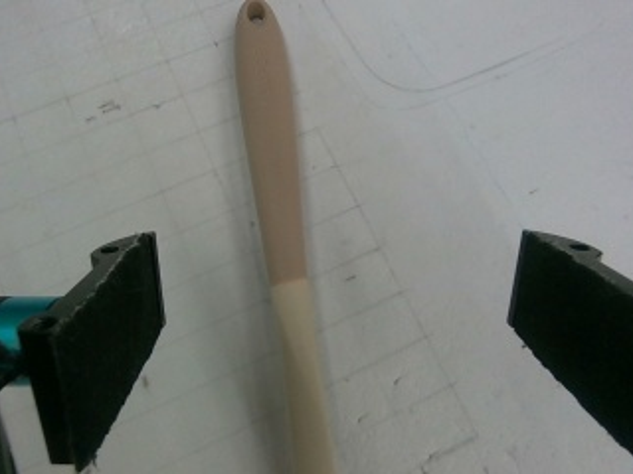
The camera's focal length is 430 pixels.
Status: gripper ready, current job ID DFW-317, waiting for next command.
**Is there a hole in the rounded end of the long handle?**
Yes, there is a small hole in its rounded end.

**Estimate the distance between the camera and the spot at pixel (580, 162). In centimeters, please. Round it.**
I'd estimate 19 cm.

**The handle at (283, 228) closer than 30 cm to the lens? Yes or no?**
Yes.

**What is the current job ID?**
The current job ID is DFW-317.

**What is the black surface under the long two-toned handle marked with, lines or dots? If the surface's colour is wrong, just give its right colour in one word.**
White

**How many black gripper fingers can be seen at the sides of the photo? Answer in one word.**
Two

